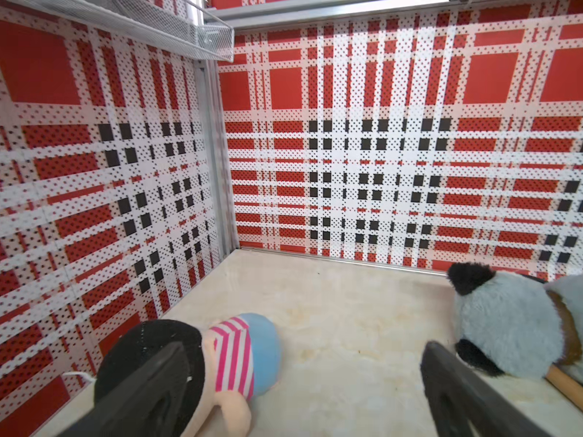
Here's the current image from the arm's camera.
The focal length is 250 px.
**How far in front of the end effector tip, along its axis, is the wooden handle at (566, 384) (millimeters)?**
103

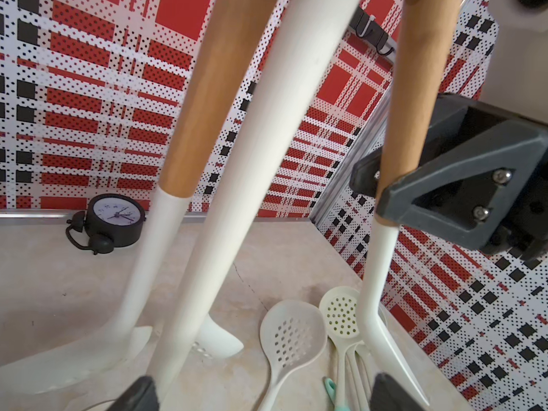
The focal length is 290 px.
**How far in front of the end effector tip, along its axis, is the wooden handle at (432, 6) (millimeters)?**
57

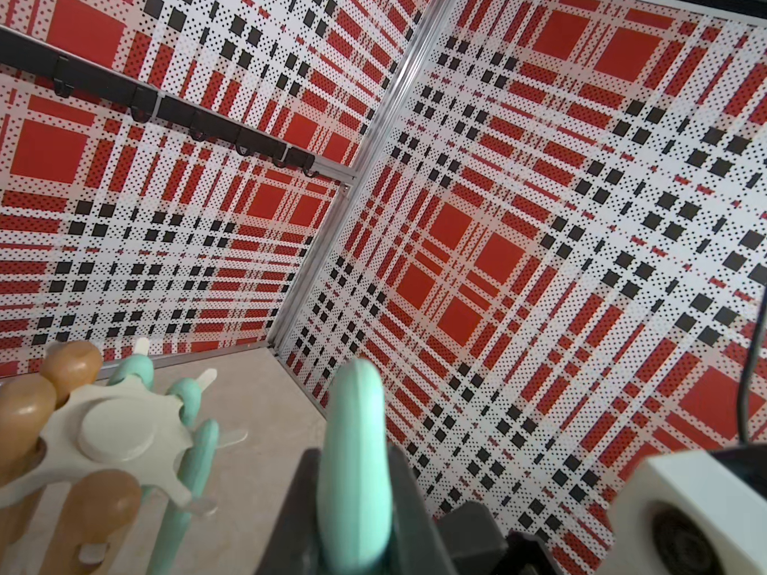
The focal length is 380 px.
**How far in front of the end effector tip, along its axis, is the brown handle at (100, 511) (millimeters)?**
10

